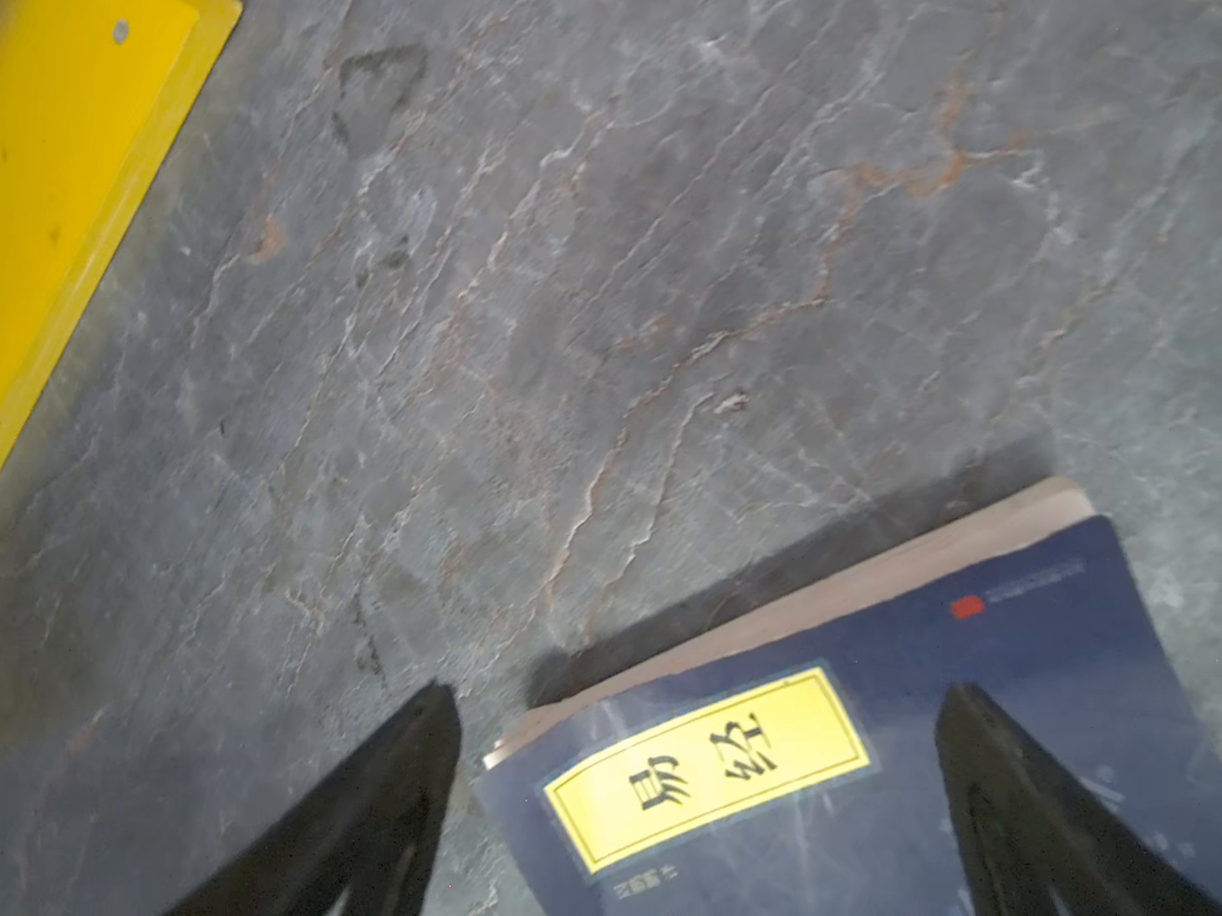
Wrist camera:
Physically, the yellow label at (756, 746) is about 9.2 centimetres in length.
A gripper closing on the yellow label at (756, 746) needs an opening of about 3.0 centimetres.
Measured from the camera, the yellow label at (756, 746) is 16.0 centimetres away.
